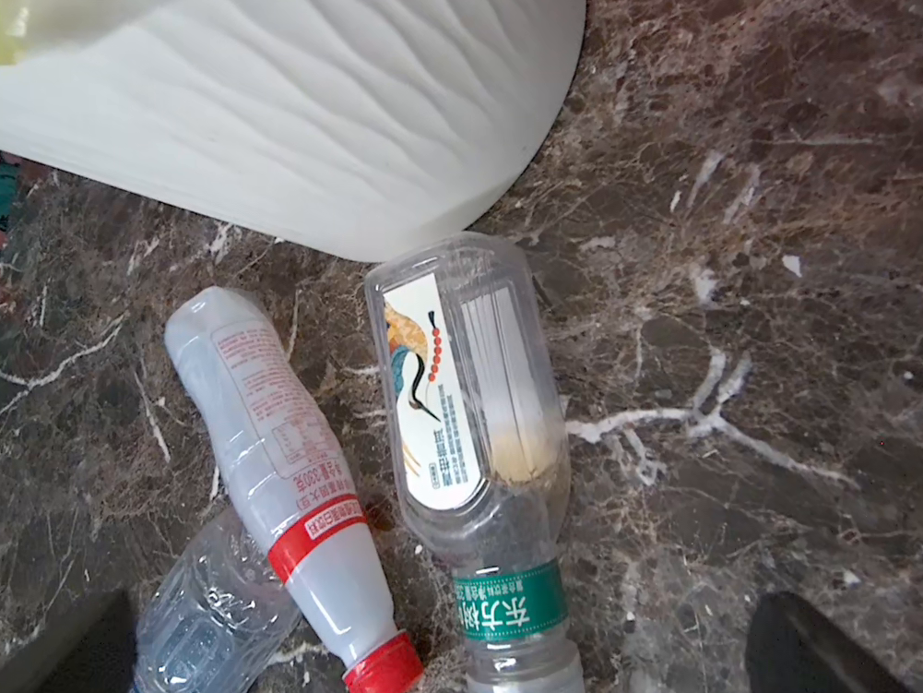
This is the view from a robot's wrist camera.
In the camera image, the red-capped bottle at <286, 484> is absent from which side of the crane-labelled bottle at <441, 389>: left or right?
right
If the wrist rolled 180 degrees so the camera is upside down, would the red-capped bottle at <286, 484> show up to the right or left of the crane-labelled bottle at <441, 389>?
right
